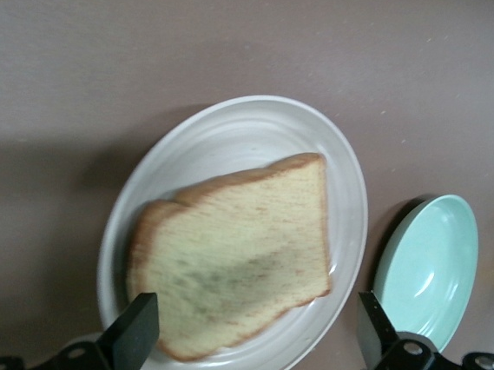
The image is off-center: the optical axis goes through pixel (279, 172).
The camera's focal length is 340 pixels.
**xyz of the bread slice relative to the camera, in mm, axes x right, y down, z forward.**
(-30, 51, 208)

